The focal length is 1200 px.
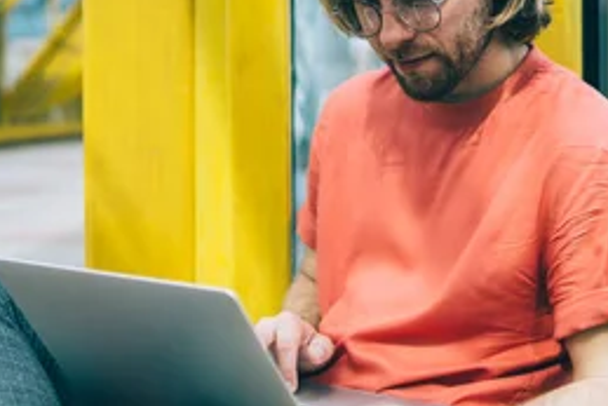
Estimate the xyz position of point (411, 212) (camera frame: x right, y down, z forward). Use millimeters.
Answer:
(155, 13, 1710)

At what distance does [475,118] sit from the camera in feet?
5.51

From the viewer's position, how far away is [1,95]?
24.6 meters

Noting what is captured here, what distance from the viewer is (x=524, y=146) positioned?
1593 millimetres

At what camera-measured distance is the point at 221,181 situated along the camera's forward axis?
2.99 m

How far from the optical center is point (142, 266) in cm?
315

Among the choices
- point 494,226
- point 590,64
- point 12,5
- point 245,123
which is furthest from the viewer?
point 12,5

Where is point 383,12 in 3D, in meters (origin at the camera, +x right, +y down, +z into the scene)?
(0.11, -0.26, 1.63)

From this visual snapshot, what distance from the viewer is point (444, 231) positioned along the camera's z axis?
1665 millimetres

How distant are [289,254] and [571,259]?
4.95 feet

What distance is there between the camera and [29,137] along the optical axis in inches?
1006

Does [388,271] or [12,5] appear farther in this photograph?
[12,5]

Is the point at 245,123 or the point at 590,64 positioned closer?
the point at 590,64

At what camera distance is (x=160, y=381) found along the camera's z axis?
1528 mm

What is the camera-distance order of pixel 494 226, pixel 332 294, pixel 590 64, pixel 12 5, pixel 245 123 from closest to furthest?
pixel 494 226
pixel 332 294
pixel 590 64
pixel 245 123
pixel 12 5

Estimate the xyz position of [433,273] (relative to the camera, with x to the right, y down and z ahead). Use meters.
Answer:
(0.18, 0.10, 1.66)

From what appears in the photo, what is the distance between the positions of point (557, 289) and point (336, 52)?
1.49 metres

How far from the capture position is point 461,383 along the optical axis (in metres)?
1.62

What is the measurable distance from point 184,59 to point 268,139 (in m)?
0.38

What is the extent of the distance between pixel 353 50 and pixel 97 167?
0.78m

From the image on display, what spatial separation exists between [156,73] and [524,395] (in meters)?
1.75

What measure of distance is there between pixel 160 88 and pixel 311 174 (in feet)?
4.11

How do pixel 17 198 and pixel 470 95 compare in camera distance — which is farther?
pixel 17 198
